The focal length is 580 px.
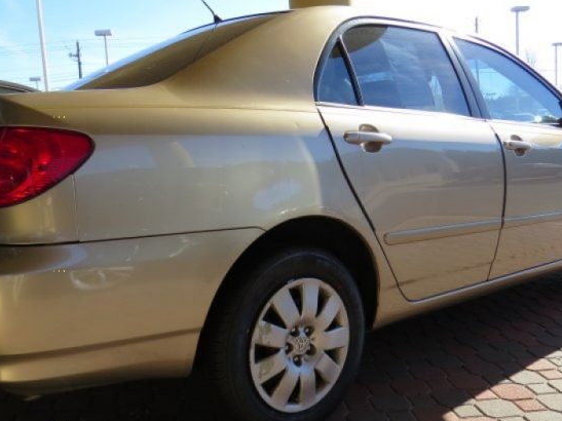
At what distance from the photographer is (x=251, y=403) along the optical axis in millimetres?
2099

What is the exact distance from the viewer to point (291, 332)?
7.25 feet

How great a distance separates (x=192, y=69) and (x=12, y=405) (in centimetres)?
179

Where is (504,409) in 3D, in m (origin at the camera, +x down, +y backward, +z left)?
(0.87, -2.55, -0.97)

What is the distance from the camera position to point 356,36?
268cm

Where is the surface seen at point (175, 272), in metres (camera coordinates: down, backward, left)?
(0.20, -1.85, 0.34)

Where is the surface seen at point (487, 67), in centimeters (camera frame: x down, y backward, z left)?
(-83, -341, -119)

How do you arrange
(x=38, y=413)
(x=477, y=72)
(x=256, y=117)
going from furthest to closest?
(x=477, y=72), (x=38, y=413), (x=256, y=117)

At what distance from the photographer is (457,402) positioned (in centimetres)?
263

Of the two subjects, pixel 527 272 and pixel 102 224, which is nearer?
pixel 102 224

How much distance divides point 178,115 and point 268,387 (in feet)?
3.51

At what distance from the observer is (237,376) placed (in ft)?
6.73

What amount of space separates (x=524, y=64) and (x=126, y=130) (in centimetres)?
287

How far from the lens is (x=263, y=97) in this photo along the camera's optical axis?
2203 mm

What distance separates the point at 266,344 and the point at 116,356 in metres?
0.56

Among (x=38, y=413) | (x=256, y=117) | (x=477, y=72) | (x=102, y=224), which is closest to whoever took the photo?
(x=102, y=224)

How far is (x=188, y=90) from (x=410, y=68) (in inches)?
51.8

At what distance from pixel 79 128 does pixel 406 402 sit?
1.86m

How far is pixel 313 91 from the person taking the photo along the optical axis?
2.37 meters

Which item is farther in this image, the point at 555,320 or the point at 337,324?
the point at 555,320

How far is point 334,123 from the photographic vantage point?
92.2 inches

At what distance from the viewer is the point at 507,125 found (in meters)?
3.23

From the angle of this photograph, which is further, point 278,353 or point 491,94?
point 491,94
